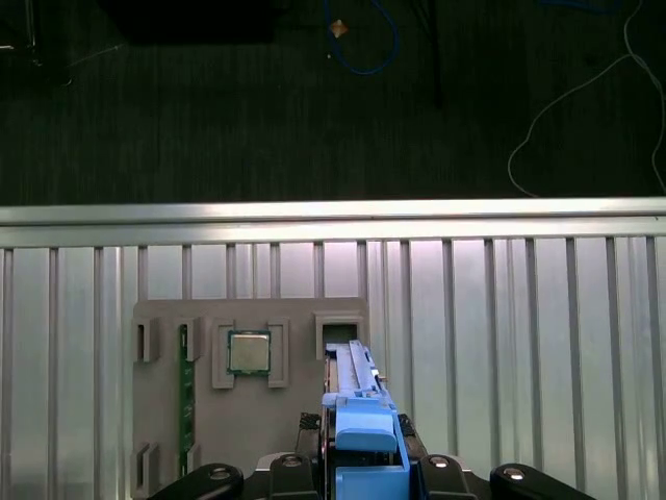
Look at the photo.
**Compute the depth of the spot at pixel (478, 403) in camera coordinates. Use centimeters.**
37.6 cm.

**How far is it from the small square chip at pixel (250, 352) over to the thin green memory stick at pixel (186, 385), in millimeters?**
59 mm.

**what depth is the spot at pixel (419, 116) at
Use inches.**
48.1 in.

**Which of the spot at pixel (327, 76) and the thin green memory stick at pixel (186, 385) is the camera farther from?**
The spot at pixel (327, 76).

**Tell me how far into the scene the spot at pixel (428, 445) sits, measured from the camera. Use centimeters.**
37.2 cm.

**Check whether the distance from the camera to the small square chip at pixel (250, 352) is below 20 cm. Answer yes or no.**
No.

